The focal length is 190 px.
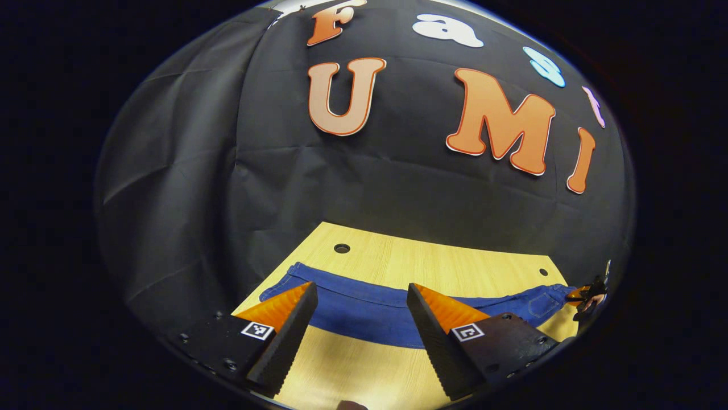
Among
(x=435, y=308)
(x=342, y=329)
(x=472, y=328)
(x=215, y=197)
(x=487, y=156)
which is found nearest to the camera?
(x=472, y=328)

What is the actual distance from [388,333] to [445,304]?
323mm

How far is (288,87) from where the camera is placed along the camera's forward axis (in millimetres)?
476

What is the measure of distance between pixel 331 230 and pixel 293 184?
0.268 metres

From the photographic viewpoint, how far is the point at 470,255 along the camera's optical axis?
635 mm

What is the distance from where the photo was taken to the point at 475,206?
1.768ft

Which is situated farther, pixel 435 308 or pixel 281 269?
pixel 281 269

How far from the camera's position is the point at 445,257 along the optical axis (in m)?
0.620

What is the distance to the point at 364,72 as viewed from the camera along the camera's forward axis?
392 millimetres

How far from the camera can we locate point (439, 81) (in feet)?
1.163

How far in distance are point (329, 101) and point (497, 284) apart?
0.912 m

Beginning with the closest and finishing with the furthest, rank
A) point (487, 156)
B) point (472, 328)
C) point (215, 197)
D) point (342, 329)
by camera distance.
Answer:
point (472, 328) → point (342, 329) → point (487, 156) → point (215, 197)

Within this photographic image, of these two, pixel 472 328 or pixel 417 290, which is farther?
pixel 417 290

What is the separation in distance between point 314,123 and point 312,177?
230 mm

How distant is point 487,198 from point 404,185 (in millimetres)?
294

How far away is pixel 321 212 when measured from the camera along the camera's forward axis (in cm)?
74.0

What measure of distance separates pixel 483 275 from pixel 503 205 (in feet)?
0.967

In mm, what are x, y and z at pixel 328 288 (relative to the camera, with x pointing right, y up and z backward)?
(-96, -243, -443)

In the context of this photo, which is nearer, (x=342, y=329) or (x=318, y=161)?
(x=342, y=329)

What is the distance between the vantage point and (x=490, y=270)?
53.7cm

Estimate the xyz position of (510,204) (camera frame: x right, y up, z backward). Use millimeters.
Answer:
(520, 17, -495)

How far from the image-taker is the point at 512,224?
53.6cm

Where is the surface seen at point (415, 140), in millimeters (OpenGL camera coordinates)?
(150, 228, -483)
